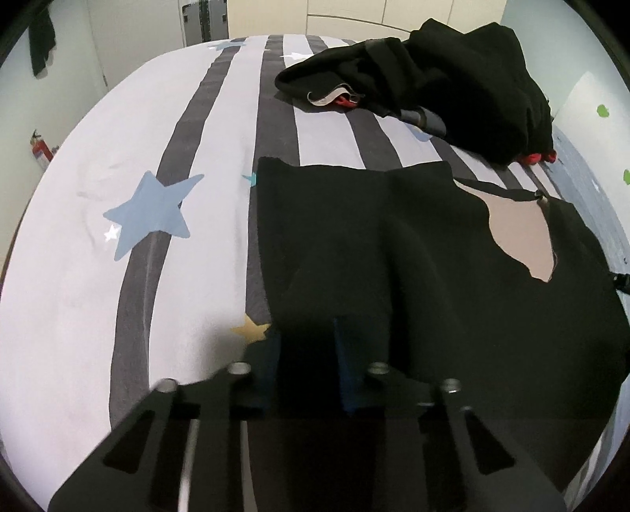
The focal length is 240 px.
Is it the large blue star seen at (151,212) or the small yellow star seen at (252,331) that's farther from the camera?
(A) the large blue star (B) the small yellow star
A
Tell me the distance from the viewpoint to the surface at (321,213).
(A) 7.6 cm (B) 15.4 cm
B
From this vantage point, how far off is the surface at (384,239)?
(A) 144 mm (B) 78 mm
A
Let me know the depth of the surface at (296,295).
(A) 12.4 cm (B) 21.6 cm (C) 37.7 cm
A
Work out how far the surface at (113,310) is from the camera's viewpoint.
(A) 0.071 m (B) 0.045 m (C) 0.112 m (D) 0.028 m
C
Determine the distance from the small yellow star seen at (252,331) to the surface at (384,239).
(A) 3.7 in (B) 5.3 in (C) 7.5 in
A
